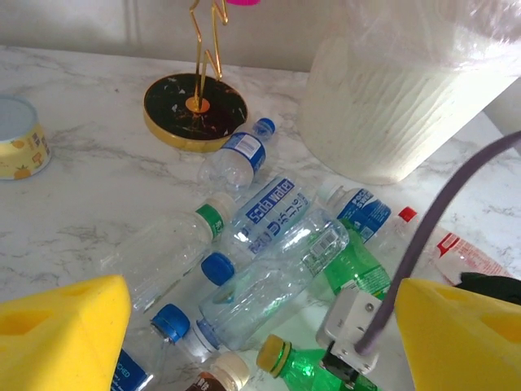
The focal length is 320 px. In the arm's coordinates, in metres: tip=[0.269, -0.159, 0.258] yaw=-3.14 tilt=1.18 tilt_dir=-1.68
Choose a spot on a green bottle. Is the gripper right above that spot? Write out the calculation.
Green bottle: pixel (306, 366)
Spot straight below the gripper: (195, 382)
Gap right in the picture ≈ 0.088 m
Gap up in the picture ≈ 0.013 m
Picture right, in the arm's axes = (cos(yaw), sin(yaw)) = (cos(-3.14), sin(-3.14)) = (-1.000, -0.002)
Picture up, in the arm's axes = (-sin(yaw), cos(yaw)) = (0.002, -1.000)
Move = gap right * picture right + gap up * picture up = 0.088 * (-1.000, -0.002) + 0.013 * (0.002, -1.000) = (-0.088, -0.013) m
Goal = tip + move = (0.269, -0.159) + (-0.088, -0.013) = (0.181, -0.172) m
Length of the move = sqrt((-0.088)^2 + (-0.013)^2) = 0.089 m
Lined up (within 0.02 m)? 0.089 >= 0.02, so no
